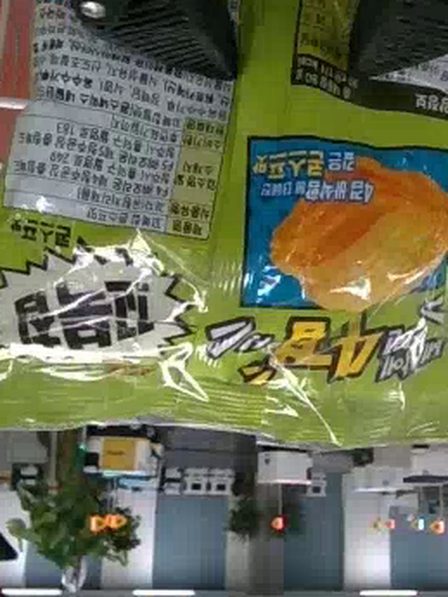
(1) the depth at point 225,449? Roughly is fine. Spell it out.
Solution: Seven hundred eighty centimetres.
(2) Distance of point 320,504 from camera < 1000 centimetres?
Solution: Yes.
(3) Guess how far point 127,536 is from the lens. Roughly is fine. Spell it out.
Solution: Seven hundred forty-five centimetres.
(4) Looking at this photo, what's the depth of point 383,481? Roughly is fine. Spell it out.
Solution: Seven hundred thirty-one centimetres.
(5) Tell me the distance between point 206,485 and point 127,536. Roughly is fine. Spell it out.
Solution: One hundred one centimetres.
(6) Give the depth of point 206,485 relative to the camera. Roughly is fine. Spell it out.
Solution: Seven hundred seventy-five centimetres.
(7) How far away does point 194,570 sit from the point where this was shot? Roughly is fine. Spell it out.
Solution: Seven hundred fifty-four centimetres.
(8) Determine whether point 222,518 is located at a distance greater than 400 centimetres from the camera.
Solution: Yes.
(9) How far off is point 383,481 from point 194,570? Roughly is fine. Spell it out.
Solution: Two hundred thirty centimetres.
